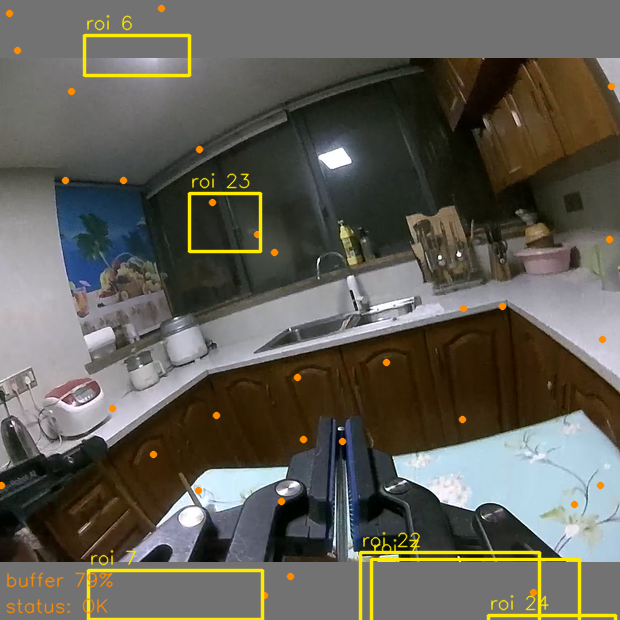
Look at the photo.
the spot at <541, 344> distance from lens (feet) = 2.5
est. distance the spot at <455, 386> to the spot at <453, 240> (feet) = 2.4
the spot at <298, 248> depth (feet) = 6.6
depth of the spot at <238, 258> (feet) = 7.1
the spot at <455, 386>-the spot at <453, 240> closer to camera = spot at <455, 386>
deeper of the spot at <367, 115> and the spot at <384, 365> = spot at <367, 115>
